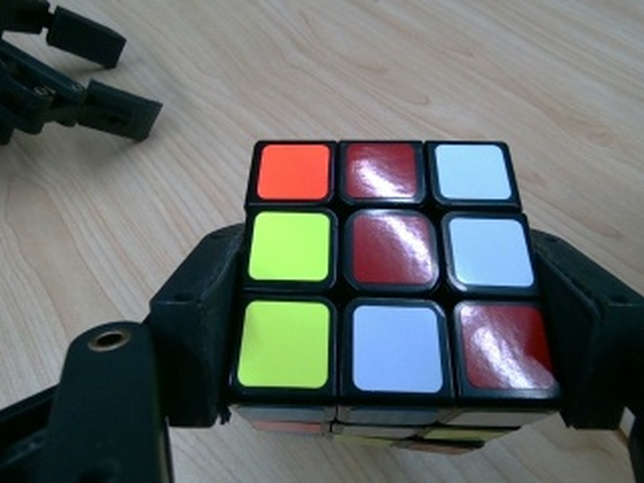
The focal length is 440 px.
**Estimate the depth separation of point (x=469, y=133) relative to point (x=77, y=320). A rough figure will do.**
6 cm

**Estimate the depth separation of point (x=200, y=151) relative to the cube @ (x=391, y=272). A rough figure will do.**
17 cm

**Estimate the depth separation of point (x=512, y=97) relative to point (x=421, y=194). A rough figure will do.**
18 cm

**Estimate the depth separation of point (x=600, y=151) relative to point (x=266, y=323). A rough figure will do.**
16 cm

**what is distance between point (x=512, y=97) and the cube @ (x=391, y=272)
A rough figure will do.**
24 cm

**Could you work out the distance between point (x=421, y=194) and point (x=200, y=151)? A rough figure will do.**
19 cm

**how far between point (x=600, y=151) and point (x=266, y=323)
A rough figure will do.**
25 cm

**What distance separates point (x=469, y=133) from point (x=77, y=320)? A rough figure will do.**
23 cm

